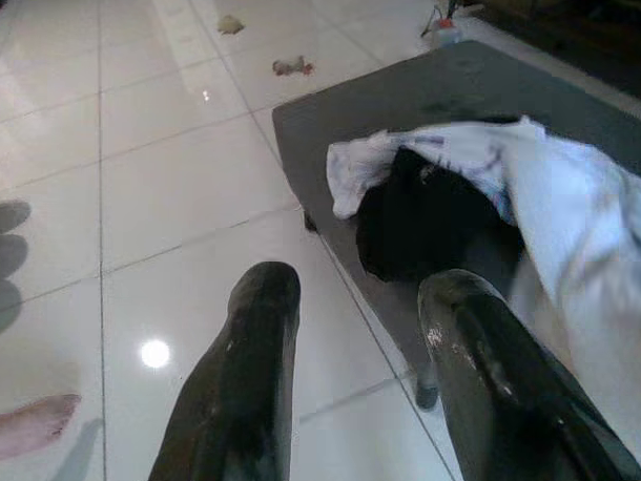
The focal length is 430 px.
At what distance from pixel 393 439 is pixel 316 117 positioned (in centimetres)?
64.6

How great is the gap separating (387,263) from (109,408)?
733 millimetres

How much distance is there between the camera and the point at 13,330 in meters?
1.06

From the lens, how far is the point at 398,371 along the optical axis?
86.6 cm

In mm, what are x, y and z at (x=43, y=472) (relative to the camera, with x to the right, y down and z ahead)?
(-557, 466, 839)

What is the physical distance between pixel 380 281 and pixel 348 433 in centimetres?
38.6

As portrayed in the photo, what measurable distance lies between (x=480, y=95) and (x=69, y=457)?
1.11 m

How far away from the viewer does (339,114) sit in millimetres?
865

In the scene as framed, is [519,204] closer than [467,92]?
Yes

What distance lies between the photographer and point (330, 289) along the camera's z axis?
1.02 meters

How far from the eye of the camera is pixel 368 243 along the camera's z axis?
0.56 metres

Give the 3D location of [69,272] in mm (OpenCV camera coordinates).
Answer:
(-693, 89, 1162)

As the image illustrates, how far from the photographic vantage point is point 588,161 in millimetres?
503

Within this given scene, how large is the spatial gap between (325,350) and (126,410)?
44.2cm

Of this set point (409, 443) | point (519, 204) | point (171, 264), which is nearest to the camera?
point (519, 204)

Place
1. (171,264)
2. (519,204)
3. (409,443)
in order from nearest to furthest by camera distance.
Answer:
(519,204)
(409,443)
(171,264)

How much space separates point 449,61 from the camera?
0.94 m

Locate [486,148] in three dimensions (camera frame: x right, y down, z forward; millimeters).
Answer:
(206, -114, 531)

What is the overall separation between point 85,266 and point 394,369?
2.887ft

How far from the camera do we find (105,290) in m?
1.10

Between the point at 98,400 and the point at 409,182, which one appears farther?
the point at 98,400

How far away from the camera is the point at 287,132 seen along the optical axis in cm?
86.8

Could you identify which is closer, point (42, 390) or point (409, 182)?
point (409, 182)
